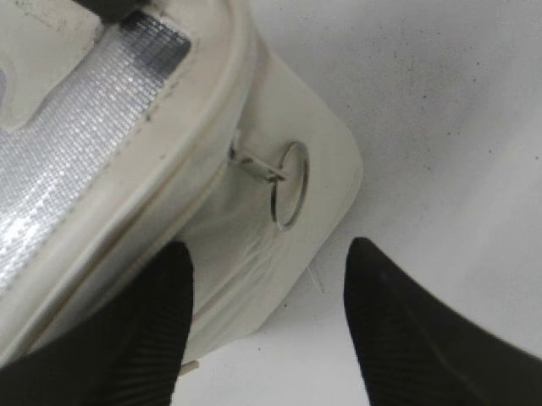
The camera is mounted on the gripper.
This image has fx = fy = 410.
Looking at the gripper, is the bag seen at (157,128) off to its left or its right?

left

